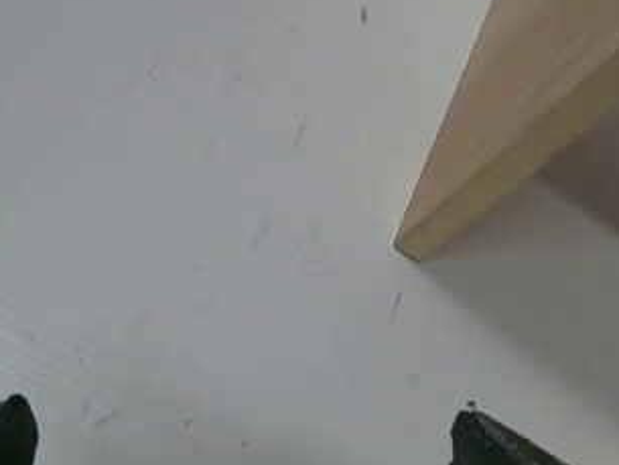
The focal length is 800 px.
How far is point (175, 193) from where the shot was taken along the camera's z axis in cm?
31.1

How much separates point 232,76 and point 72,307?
0.131 metres

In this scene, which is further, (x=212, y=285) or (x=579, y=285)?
(x=579, y=285)

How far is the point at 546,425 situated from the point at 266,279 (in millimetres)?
138

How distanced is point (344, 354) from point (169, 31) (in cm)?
15.6

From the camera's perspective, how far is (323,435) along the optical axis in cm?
29.1

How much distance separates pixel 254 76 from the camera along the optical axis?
356 millimetres

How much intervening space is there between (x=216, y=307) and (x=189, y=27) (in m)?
0.130

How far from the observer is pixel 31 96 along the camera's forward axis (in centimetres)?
30.3

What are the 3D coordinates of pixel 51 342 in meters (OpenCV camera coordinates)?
(-0.087, 0.037, 0.263)

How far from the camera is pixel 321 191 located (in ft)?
1.125

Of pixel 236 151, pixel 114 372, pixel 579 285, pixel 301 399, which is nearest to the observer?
pixel 114 372

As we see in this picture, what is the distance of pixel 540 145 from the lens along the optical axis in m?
0.281

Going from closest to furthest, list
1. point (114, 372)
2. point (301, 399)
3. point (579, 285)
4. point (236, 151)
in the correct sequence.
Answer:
point (114, 372) < point (301, 399) < point (236, 151) < point (579, 285)

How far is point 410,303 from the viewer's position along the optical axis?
1.105 feet

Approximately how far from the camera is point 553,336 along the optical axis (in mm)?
364

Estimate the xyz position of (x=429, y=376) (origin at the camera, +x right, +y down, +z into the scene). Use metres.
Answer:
(0.049, 0.059, 0.324)

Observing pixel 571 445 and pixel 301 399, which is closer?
pixel 301 399

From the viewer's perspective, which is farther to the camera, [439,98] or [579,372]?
[439,98]

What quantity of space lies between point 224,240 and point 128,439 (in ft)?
0.290

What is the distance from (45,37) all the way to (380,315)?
6.82 inches

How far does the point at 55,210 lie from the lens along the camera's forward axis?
0.286 metres

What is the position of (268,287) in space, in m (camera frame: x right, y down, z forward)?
(-0.016, 0.022, 0.310)
